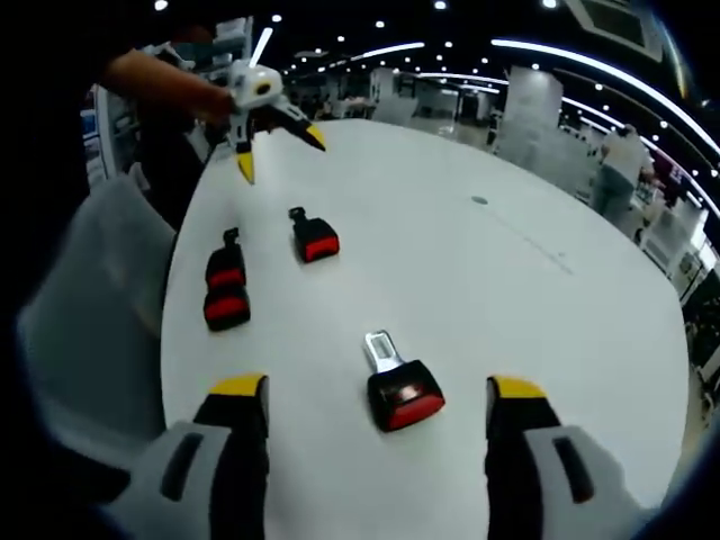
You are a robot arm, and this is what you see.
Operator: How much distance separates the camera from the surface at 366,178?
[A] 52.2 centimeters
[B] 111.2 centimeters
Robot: [A]
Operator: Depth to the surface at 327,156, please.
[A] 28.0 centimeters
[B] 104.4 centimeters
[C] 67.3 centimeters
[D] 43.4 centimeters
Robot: [C]
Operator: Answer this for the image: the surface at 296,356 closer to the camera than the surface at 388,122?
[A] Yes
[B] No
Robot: [A]
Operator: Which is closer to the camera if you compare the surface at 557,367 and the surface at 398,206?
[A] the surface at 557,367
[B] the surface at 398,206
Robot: [A]
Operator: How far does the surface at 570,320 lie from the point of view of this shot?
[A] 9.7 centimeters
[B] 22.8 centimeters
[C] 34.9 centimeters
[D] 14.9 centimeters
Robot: [B]
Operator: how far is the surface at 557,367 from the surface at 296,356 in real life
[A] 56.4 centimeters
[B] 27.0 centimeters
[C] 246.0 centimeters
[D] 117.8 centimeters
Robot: [B]
